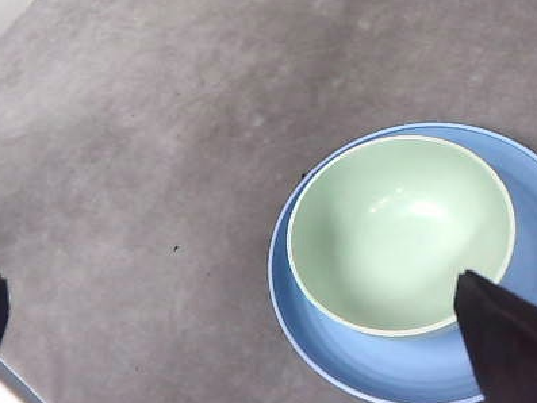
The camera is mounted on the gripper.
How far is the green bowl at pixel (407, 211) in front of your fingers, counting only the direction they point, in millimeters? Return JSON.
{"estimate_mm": 280}
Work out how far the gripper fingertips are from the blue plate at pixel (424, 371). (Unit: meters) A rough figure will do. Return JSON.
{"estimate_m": 0.29}
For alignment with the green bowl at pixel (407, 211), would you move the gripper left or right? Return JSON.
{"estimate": "right"}
